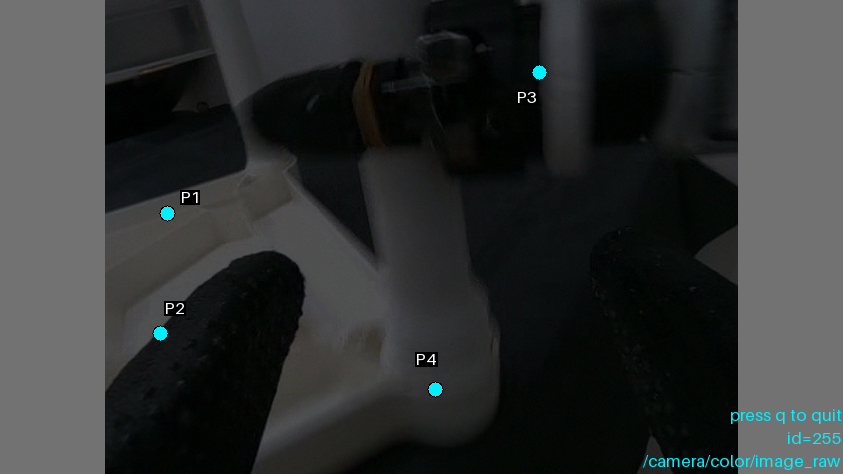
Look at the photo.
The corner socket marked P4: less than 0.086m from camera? Nope.
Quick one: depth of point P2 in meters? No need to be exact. 0.07
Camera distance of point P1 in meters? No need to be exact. 0.39
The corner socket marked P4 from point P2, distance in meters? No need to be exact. 0.16
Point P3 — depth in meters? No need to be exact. 0.13
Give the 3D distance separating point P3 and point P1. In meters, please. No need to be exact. 0.36
